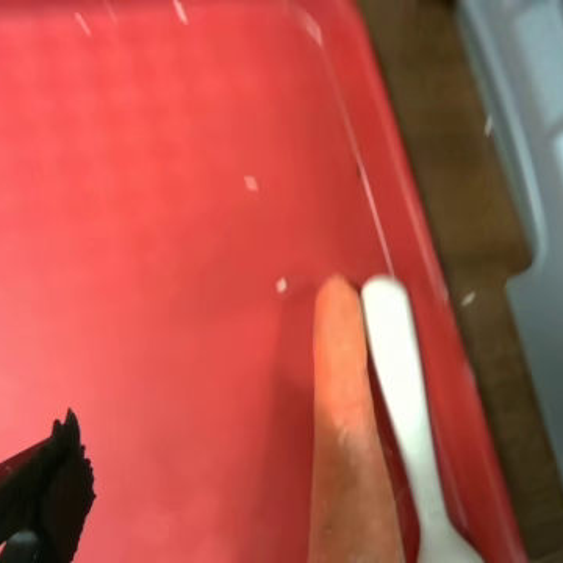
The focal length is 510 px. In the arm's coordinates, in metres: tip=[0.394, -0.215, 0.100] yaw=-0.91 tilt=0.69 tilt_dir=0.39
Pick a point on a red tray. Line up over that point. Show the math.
Red tray: pixel (121, 166)
Where the gripper would land: (268, 423)
Gap right in the picture ≈ -0.062 m
Gap up in the picture ≈ 0.098 m
Picture right, in the arm's axes = (cos(yaw), sin(yaw)) = (cos(-0.91), sin(-0.91)) = (0.614, -0.790)
Picture up, in the arm's axes = (-sin(yaw), cos(yaw)) = (0.790, 0.614)
Move = gap right × picture right + gap up × picture up = -0.062 × (0.614, -0.790) + 0.098 × (0.790, 0.614) = (0.039, 0.109) m
Goal = tip + move = (0.394, -0.215) + (0.039, 0.109) = (0.433, -0.106) m
Distance to move = √(0.039² + 0.109²) = 0.116 m
Already lined up (within 0.02 m)? 0.116 ≥ 0.02, so no
